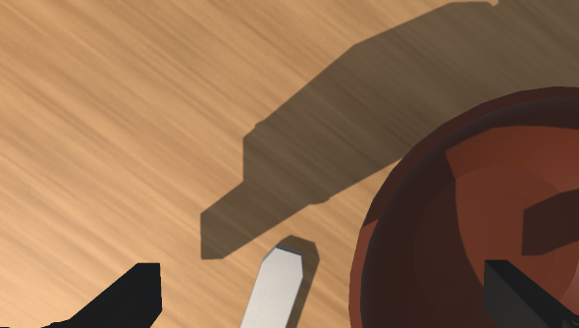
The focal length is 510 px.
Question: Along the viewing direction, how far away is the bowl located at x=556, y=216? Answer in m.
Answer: I'd estimate 0.170 meters.

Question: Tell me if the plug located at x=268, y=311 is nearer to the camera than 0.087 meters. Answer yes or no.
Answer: no

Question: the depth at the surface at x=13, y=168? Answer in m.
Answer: 0.176 meters, roughly.

